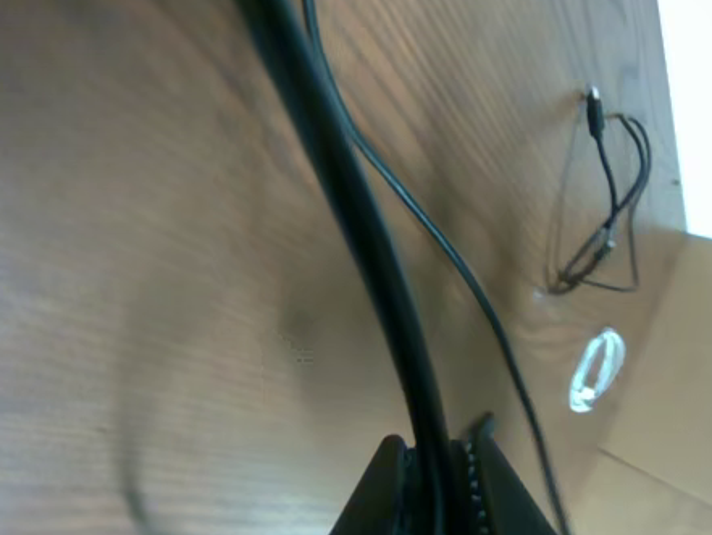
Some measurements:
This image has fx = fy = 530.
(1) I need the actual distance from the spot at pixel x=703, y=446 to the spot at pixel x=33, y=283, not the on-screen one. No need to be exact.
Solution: 895 millimetres.
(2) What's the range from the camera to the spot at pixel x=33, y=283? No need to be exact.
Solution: 169 millimetres.
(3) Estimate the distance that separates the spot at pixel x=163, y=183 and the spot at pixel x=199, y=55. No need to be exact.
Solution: 45 millimetres.
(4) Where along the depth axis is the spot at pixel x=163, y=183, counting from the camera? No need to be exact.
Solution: 188 millimetres.
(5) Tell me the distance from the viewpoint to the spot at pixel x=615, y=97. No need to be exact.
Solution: 464 millimetres.
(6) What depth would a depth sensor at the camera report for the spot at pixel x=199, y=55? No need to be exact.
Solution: 184 millimetres.
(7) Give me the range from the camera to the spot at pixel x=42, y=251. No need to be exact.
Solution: 169 millimetres.
